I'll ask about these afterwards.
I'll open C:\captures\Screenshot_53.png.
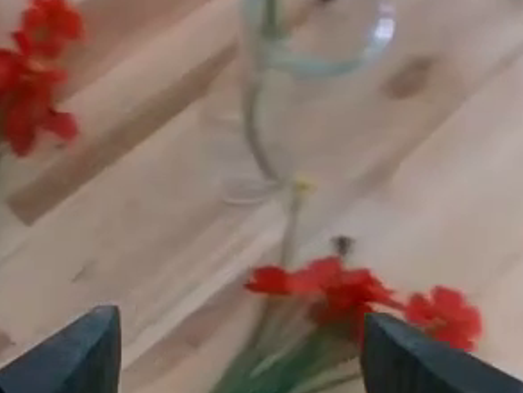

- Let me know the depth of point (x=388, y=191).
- About 327 millimetres
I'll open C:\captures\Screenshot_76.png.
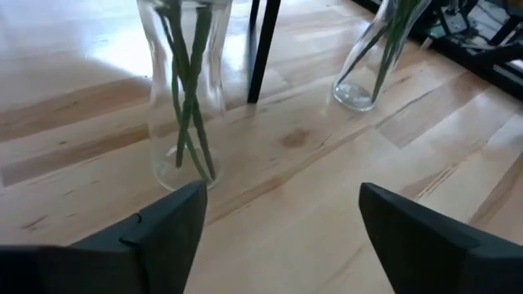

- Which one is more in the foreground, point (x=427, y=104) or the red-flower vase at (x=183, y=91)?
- The red-flower vase at (x=183, y=91)
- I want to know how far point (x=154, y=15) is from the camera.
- About 118 millimetres
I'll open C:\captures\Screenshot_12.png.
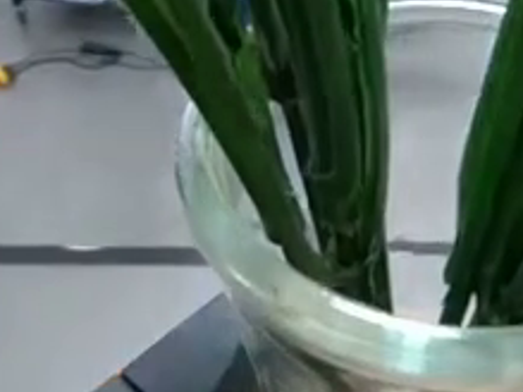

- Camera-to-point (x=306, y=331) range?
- About 68 millimetres
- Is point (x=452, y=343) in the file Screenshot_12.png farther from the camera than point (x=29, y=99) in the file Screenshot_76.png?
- Nope
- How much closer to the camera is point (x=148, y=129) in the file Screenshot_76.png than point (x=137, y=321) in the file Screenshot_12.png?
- 1661 millimetres
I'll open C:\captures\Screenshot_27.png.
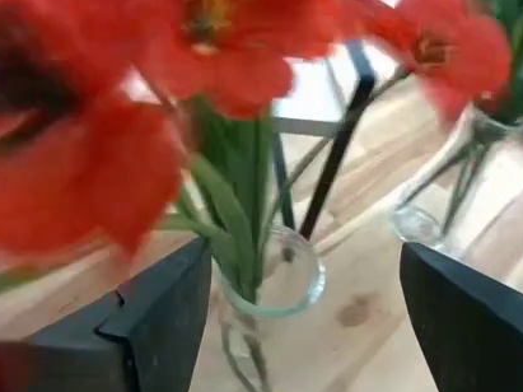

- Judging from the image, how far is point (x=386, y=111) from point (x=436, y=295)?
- About 461 millimetres
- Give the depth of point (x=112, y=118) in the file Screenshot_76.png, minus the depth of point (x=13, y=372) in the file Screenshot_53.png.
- 165 millimetres
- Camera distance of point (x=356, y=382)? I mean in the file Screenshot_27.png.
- About 291 millimetres
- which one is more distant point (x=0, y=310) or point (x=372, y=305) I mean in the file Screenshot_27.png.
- Point (x=372, y=305)
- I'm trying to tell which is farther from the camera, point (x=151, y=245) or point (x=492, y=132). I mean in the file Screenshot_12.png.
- Point (x=151, y=245)
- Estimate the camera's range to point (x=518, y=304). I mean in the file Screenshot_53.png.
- About 325 millimetres
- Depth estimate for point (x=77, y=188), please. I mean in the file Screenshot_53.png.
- About 293 millimetres
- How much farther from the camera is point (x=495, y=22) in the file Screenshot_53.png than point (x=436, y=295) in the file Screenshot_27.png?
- 275 millimetres
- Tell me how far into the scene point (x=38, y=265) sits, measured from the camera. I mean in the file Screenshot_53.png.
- About 279 millimetres
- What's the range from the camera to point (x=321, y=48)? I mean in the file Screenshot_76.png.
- About 403 millimetres
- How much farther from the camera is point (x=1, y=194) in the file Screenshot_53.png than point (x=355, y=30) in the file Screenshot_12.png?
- 213 millimetres
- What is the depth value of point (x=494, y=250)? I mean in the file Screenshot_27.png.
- About 396 millimetres
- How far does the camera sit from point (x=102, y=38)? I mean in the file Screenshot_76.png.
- About 312 millimetres
